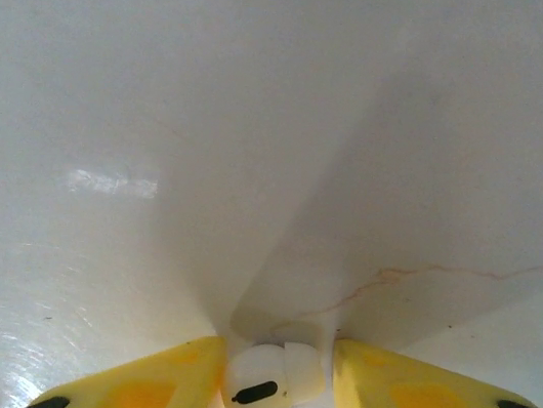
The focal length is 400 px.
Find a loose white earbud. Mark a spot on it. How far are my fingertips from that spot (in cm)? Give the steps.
Where the fingertips would meet: pixel (280, 356), depth: about 9.4 cm
Loose white earbud: pixel (261, 379), depth: about 8.3 cm
Ahead = object depth - fingertip depth = 8.3 - 9.4 = -1.1 cm
Right of the fingertips: about -0.4 cm
Down from the fingertips: about 0.1 cm
Distance = sqrt(ahead^2 + right^2 + down^2) = sqrt((-1.1)^2 + (-0.4)^2 + 0.1^2) = 1.2 cm
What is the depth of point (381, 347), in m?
0.09
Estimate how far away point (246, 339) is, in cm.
9.1
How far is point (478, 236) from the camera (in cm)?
7.1
